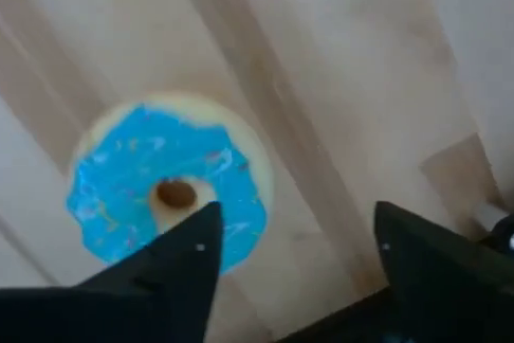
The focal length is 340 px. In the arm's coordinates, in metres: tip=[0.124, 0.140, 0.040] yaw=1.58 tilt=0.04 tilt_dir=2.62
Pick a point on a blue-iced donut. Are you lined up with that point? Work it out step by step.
Blue-iced donut: pixel (169, 190)
Spot straight below the gripper: (287, 158)
Gap right in the image ≈ -0.049 m
Gap up in the image ≈ -0.004 m
Image right, in the arm's axes = (cos(yaw), sin(yaw)) = (cos(1.58), sin(1.58)) = (-0.009, 1.000)
Image up, in the arm's axes = (-sin(yaw), cos(yaw)) = (-1.000, -0.009)
Move = gap right × image right + gap up × image up = -0.049 × (-0.009, 1.000) + (-0.004) × (-1.000, -0.009) = (0.004, -0.049) m
Goal = tip + move = (0.124, 0.140) + (0.004, -0.049) = (0.128, 0.091) m
Length of the move = √(0.004² + (-0.049)²) = 0.049 m
Lined up (within 0.02 m)? 0.049 ≥ 0.02, so no
